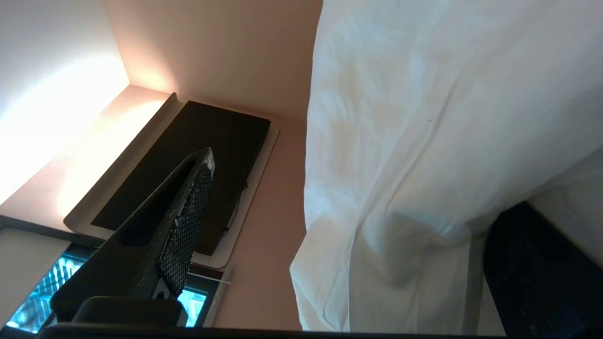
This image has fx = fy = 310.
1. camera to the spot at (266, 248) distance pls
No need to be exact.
About 186 cm.
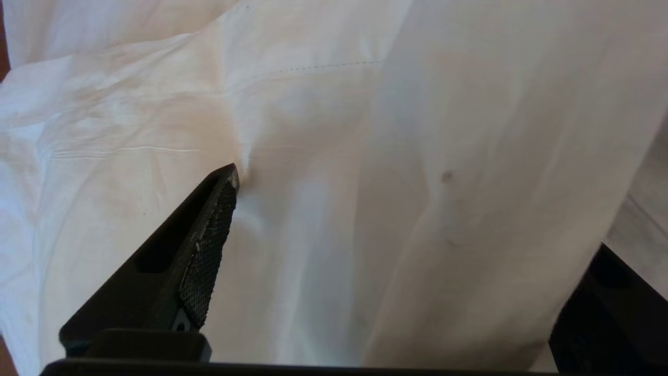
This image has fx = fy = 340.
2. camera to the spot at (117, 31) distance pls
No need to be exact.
About 33 cm.
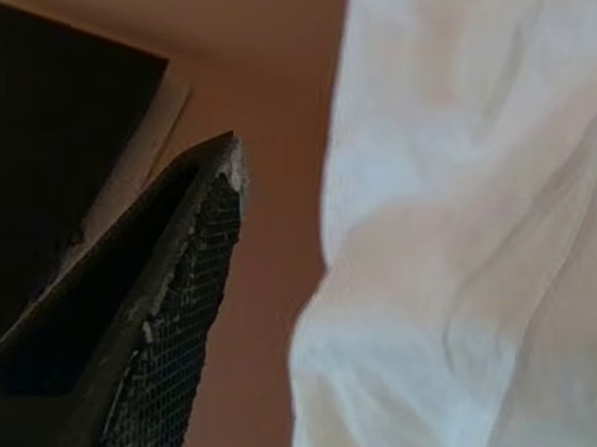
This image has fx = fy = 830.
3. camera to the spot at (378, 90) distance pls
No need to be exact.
About 25 cm.
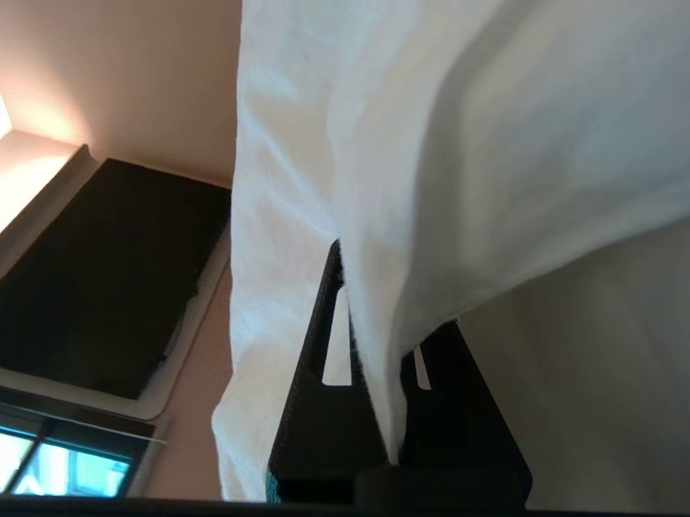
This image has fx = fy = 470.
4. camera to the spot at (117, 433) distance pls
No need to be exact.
About 164 cm.
